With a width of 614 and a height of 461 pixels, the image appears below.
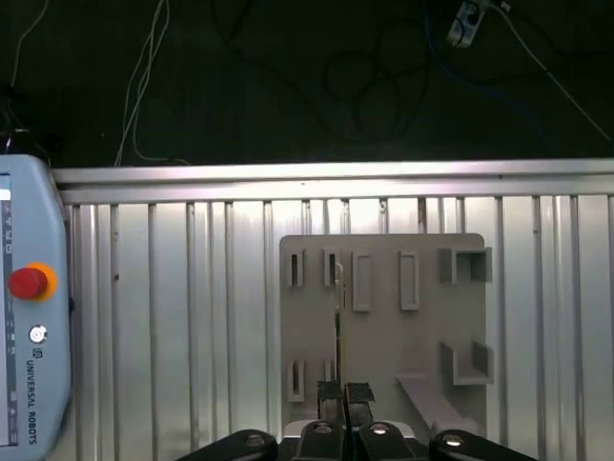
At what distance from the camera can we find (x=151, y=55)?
4.244 feet

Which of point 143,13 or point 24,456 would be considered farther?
point 143,13

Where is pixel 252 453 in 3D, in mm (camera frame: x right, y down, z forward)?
(-13, 54, 99)

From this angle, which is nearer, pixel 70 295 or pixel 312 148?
pixel 70 295

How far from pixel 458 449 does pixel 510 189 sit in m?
0.383

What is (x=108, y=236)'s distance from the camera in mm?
434

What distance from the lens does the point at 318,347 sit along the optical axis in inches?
16.40

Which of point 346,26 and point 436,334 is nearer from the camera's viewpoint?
point 436,334

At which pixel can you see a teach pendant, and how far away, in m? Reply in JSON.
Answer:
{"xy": [18, 308], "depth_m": 0.399}

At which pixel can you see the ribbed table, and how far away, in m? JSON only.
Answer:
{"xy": [171, 298], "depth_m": 0.430}

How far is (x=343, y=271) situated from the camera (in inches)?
16.44

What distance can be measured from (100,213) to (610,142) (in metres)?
1.417

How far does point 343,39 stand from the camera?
127.3 cm

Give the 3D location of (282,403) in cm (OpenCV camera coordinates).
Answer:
(-2.5, 17.4, 41.5)

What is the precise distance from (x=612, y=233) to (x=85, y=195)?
550mm

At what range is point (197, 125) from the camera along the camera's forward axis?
127.4 cm

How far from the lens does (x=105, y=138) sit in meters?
1.285

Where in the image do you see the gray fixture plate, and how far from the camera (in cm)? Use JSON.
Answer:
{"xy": [386, 344], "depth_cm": 41.5}

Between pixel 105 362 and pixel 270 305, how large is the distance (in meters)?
0.181

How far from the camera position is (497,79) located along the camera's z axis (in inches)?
49.54
